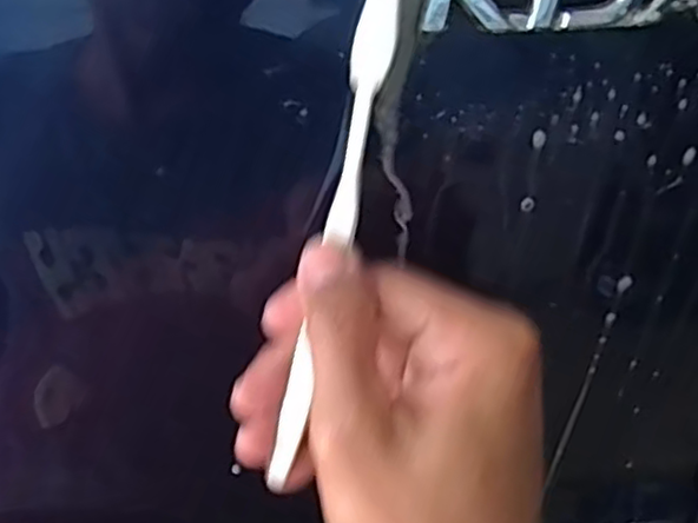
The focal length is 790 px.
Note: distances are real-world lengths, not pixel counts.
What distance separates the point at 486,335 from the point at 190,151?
34.6cm

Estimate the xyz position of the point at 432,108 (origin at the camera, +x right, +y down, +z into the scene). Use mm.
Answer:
(26, -48, 250)

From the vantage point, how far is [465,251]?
28.3 cm

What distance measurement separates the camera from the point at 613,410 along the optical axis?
0.358 m

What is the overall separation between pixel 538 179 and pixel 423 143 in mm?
44

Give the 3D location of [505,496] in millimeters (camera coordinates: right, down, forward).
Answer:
(45, 68, 226)

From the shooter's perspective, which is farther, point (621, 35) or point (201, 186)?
point (201, 186)

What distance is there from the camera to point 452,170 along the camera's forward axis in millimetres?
264

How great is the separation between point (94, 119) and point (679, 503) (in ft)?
1.435

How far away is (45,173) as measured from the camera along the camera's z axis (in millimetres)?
545

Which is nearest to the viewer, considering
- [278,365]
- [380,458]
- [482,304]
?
[380,458]

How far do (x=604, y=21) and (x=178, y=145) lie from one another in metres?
0.348

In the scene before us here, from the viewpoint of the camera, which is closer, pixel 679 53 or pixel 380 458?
pixel 380 458

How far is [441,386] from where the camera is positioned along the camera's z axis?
0.229 metres

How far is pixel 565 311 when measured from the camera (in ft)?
1.019

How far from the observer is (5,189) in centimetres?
54.8

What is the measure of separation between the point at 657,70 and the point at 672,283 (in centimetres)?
9.3

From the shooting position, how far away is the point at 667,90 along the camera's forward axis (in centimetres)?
25.6

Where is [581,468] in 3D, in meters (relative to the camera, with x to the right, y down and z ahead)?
(0.117, 0.104, 0.392)

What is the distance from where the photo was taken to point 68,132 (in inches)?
21.17

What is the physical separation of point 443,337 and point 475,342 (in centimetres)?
1.1

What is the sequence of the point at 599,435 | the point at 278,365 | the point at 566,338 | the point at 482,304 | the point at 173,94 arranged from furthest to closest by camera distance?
the point at 173,94 → the point at 599,435 → the point at 566,338 → the point at 278,365 → the point at 482,304

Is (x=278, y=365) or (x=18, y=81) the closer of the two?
(x=278, y=365)
